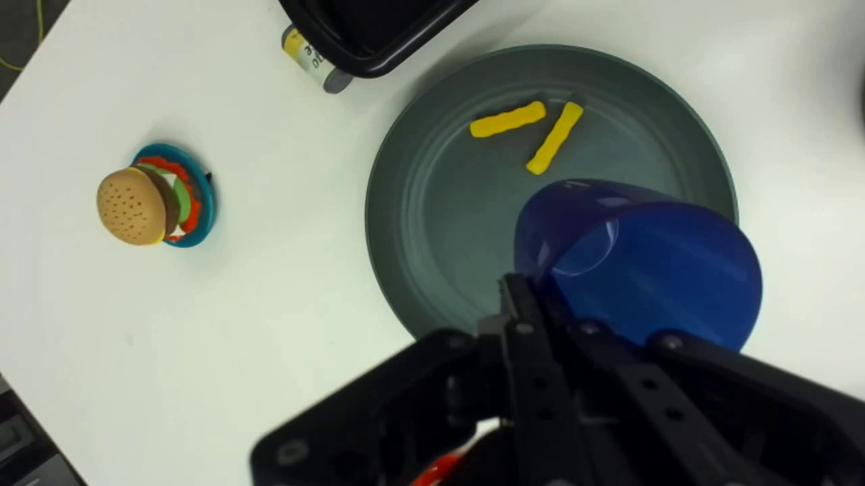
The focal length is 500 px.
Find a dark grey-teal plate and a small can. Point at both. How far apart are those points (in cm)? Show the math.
Dark grey-teal plate: pixel (451, 181), depth ≈ 37.7 cm
Small can: pixel (326, 73), depth ≈ 36.3 cm
Gap across the image ≈ 12.0 cm
Depth gap = 37.7 - 36.3 = 1.4 cm
Distance = sqrt(gap across the image^2 + depth gap^2) = sqrt(12.0^2 + 1.4^2) = 12.1 cm
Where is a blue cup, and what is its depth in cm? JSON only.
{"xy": [650, 264], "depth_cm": 20.1}
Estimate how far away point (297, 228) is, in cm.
44.0
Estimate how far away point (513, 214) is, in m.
0.37
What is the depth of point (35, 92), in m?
0.49
